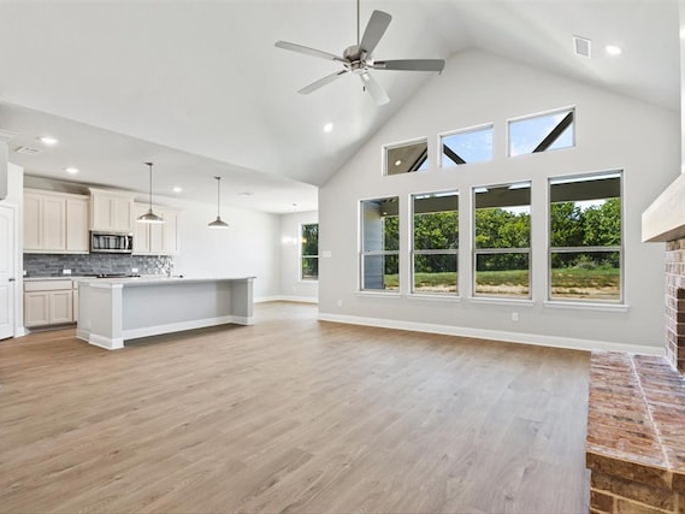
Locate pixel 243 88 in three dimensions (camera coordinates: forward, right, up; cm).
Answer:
(476, -123, 211)

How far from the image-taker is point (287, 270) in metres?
11.8

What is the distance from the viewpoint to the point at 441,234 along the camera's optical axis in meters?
6.30

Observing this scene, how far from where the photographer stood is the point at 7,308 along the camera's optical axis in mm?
5900

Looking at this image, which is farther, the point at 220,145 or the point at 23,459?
the point at 220,145

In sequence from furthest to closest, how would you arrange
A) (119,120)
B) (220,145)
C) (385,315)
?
(385,315), (220,145), (119,120)

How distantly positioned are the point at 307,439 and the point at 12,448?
72.9 inches

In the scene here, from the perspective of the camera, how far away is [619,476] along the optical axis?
1382 millimetres

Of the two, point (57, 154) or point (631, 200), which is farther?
point (57, 154)

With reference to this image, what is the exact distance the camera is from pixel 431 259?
6.39 metres

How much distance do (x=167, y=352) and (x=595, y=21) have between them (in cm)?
588

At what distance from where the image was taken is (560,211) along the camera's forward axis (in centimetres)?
523

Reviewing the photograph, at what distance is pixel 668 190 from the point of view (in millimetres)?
1644

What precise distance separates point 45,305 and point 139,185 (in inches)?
107

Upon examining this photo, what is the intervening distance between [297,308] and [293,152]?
443cm

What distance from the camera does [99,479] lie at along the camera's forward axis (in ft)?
6.80

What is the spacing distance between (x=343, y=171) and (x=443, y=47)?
106 inches

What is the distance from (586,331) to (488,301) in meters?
1.30

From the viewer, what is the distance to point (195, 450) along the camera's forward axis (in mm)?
2378

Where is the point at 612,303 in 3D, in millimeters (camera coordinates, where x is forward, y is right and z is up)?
(4801, 3476, -605)

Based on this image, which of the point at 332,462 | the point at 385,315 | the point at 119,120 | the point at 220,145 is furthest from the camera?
the point at 385,315

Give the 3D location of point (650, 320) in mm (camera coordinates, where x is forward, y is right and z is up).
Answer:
(4526, 3752, -776)

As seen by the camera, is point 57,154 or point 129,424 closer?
point 129,424
